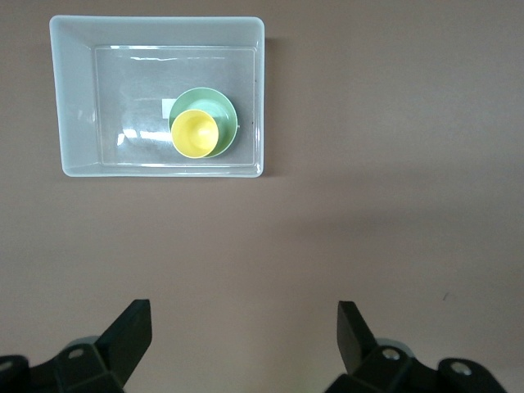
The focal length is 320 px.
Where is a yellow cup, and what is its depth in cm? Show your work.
Pixel: (193, 128)
Endpoints: (194, 110), (194, 158)
Apparent size = 158 - 110 = 48 px
Physical size: about 7.7 cm
Depth = focal length * physical size / apparent size = 320 * 7.7 / 48 = 51.3 cm
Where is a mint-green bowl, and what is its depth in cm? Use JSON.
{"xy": [208, 100], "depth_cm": 58.2}
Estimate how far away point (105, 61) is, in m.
0.570
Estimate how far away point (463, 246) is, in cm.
63.3
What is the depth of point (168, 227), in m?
0.618
